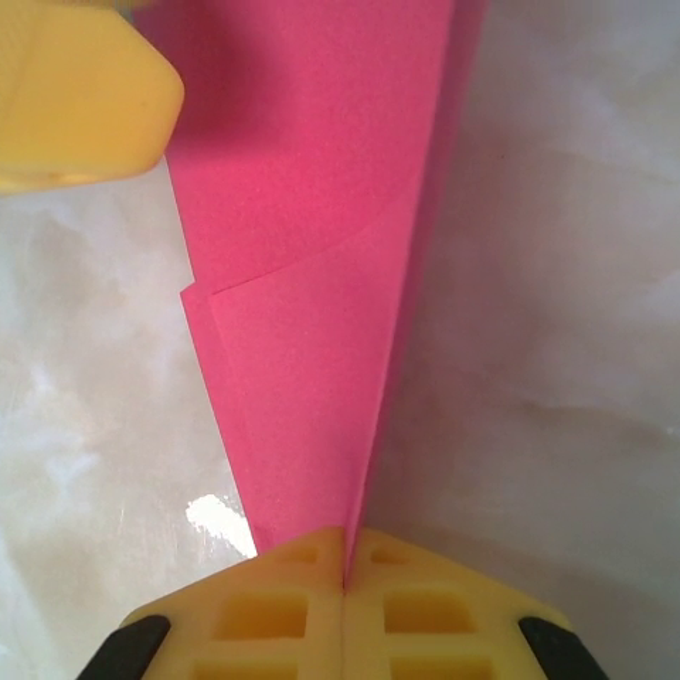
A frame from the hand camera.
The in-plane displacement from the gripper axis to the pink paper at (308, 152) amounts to 0.7 cm left and 6.0 cm up.
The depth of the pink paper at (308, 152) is 10.1 cm.
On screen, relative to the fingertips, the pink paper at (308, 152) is higher.
